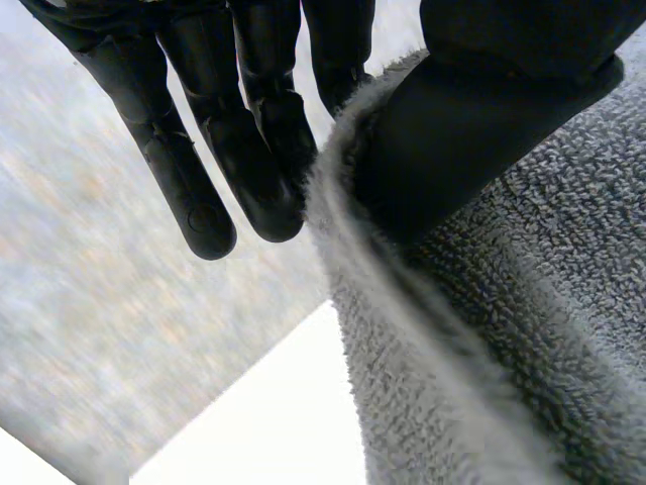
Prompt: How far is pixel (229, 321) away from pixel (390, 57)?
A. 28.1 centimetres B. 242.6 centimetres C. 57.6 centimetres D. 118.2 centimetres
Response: C

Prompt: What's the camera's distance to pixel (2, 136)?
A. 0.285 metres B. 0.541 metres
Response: B

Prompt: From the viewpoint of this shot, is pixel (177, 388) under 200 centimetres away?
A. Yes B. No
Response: A

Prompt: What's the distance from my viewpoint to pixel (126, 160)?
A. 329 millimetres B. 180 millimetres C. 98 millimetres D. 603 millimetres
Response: D

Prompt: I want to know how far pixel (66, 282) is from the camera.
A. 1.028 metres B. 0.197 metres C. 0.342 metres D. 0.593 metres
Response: D

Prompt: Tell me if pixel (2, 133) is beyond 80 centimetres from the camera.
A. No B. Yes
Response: A

